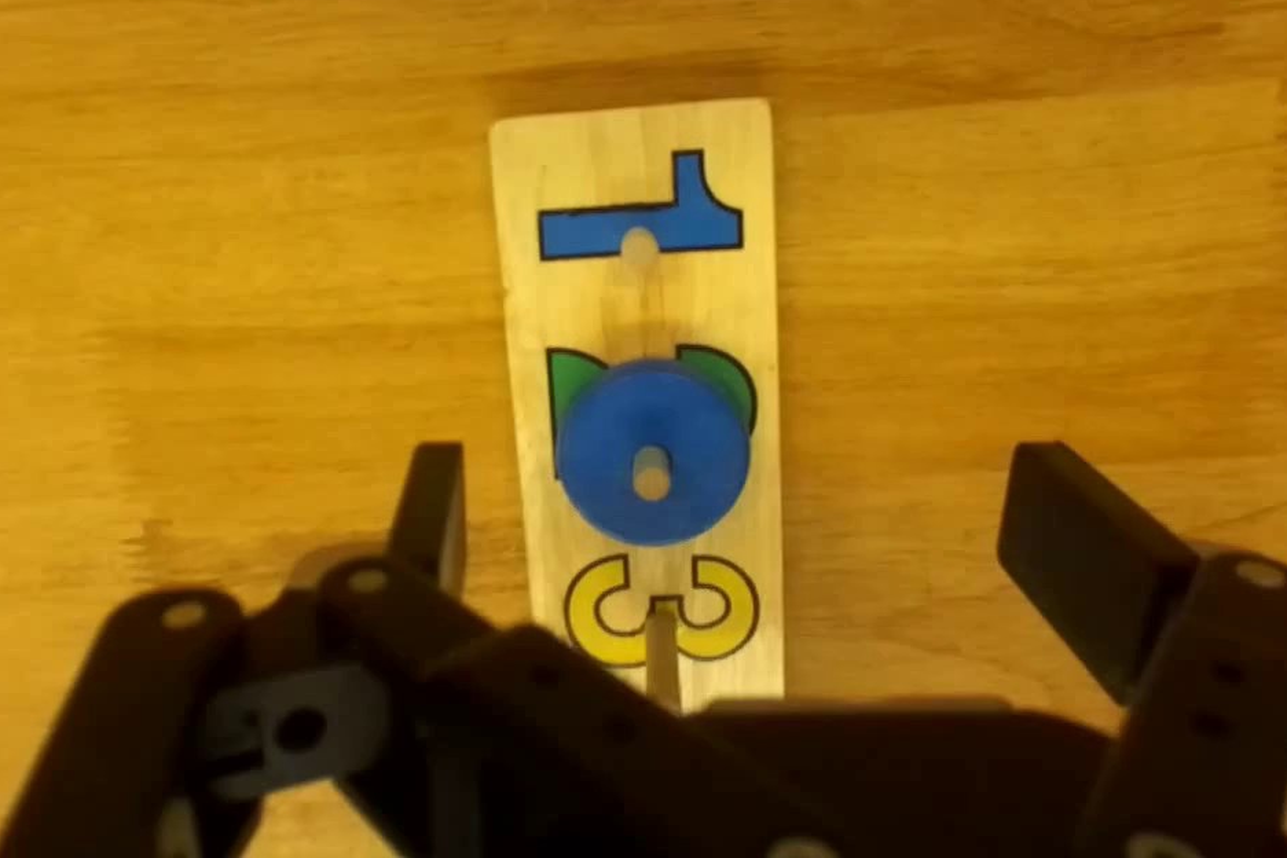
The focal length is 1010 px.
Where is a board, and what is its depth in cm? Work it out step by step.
Position in the image: (629, 186)
Opposite edges: (514, 418), (777, 400)
Apparent size = sqrt((777 - 514)^2 + (418 - 400)^2) = 264 px
Physical size ≈ 5.4 cm
Depth = focal length * physical size / apparent size = 1010 * 5.4 / 264 = 20.7 cm
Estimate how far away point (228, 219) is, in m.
0.210
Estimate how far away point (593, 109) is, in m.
0.199
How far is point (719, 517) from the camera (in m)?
0.197
